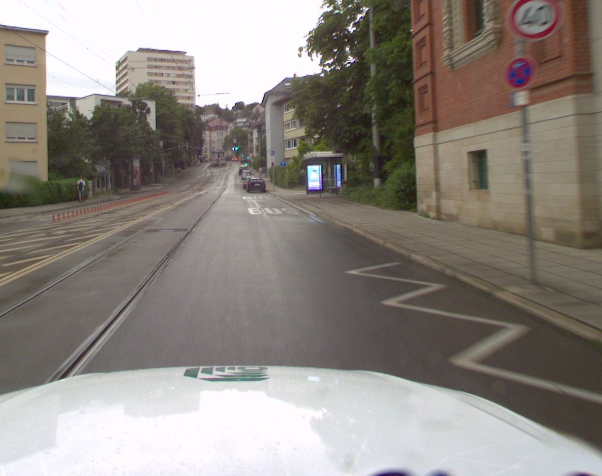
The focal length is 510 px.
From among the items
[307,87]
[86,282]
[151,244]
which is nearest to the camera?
[86,282]

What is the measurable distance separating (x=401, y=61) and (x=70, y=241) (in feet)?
52.4

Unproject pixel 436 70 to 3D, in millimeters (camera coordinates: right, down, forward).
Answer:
(3898, -4970, 15607)

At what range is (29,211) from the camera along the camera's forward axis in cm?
2627

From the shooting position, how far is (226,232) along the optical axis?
1408 centimetres

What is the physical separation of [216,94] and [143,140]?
5249cm

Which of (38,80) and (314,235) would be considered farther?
(38,80)

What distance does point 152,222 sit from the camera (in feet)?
57.4

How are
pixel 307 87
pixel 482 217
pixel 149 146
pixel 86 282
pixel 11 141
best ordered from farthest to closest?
1. pixel 149 146
2. pixel 11 141
3. pixel 307 87
4. pixel 482 217
5. pixel 86 282

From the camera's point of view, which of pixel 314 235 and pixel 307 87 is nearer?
pixel 314 235

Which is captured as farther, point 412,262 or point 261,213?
point 261,213

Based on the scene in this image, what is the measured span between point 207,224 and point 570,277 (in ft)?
36.6

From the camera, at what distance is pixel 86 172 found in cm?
4389

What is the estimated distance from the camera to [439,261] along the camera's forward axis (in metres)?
9.21

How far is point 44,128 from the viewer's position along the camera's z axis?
34.3 m

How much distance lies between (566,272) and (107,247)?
28.5ft

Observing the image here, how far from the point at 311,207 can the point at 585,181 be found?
1443cm

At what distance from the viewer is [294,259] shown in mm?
9697

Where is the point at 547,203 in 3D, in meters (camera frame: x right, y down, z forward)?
(4.55, -0.73, 10.67)

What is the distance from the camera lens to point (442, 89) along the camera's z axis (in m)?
15.3

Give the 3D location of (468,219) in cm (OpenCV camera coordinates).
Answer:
(420, -55, 1434)

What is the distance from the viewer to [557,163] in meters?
10.2

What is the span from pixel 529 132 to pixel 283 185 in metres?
46.7
